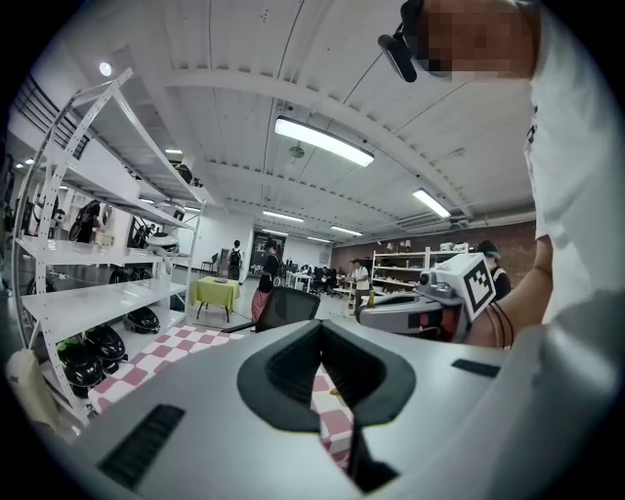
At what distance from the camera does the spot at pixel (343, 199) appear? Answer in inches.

From the lens, the spot at pixel (343, 199) is about 134.1 in away.

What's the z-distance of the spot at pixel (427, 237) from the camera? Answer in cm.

The spot at pixel (427, 237) has a depth from the camera of 361.6 cm.

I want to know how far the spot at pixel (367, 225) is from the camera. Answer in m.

The camera is separated from the spot at pixel (367, 225) by 4.650 m.

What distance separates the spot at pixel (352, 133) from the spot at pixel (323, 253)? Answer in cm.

From the spot at pixel (352, 133) to the spot at pixel (323, 253) it is 388.3 cm.

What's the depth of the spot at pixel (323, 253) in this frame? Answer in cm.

The camera sees the spot at pixel (323, 253) at a depth of 509.9 cm.

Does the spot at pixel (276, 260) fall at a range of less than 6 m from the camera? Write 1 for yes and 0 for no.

1

